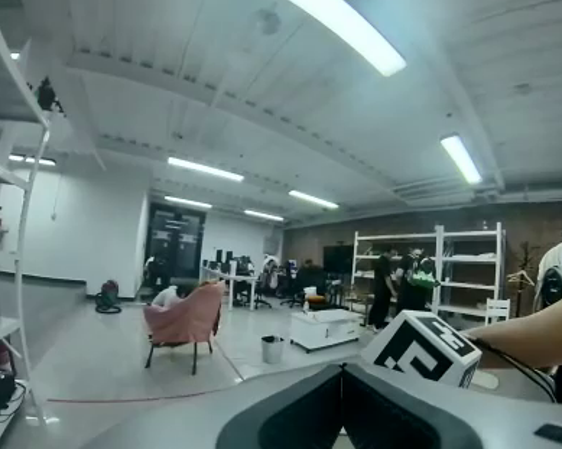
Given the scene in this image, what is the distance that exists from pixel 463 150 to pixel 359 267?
3441 millimetres

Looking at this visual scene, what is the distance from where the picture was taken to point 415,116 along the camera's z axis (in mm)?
2114

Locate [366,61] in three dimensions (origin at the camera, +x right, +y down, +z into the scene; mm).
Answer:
(657, -1485, 1653)

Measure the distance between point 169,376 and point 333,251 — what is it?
13.657ft

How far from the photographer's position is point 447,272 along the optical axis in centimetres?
315.7

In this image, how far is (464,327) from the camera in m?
2.645

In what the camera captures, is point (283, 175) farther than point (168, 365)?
Yes

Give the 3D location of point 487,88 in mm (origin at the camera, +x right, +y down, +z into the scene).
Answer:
(1811, -1407, 1345)

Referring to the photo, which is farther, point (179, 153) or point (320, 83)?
point (179, 153)

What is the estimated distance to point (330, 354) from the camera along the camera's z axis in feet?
8.224

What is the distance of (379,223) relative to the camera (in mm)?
4789

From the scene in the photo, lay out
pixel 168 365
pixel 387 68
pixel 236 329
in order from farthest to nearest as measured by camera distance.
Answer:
pixel 236 329 → pixel 168 365 → pixel 387 68

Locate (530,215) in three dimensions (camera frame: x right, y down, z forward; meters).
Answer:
(3.985, -0.317, 2.131)

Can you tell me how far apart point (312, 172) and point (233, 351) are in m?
3.327

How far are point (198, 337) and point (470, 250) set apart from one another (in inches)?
172.16

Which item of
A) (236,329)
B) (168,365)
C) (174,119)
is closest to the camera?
(168,365)

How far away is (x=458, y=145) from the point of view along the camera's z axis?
5.887 ft

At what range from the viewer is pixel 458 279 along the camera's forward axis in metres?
3.034

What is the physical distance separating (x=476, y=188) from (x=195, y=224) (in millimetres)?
6199

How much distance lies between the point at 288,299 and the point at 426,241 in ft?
12.335

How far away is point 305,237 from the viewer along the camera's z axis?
227.16 inches

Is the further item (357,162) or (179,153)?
(179,153)

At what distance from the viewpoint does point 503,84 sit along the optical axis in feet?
3.961
